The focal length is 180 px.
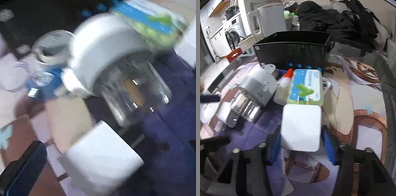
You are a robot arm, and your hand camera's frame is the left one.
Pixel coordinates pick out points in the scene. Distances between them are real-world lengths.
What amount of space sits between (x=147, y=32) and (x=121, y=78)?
7.2 centimetres

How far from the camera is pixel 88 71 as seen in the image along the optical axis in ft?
0.400

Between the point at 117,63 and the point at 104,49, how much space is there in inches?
0.51

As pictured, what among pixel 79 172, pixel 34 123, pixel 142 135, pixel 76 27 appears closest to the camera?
pixel 79 172

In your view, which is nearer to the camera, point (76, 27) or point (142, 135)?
point (142, 135)

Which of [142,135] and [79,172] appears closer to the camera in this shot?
[79,172]

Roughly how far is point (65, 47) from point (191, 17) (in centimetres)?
16.9

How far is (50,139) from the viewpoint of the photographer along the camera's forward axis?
0.145 meters

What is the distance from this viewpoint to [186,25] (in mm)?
165

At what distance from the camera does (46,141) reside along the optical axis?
0.474ft

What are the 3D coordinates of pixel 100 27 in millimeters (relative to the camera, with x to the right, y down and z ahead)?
(1, -49, 118)

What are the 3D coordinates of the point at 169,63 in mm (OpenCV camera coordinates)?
(70, -34, 166)

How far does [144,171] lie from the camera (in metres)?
0.121

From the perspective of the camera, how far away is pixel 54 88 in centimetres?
15.5

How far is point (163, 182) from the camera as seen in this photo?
115 mm

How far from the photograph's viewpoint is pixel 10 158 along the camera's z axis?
14.0 centimetres

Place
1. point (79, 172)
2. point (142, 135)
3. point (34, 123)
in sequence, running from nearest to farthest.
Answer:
point (79, 172) → point (142, 135) → point (34, 123)

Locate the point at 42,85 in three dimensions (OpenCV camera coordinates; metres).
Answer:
(-0.049, -0.010, 0.151)

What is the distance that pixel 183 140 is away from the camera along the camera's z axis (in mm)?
127

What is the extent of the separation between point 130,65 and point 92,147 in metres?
0.059

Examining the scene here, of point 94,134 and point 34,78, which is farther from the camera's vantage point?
point 34,78

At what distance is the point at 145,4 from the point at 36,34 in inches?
5.02
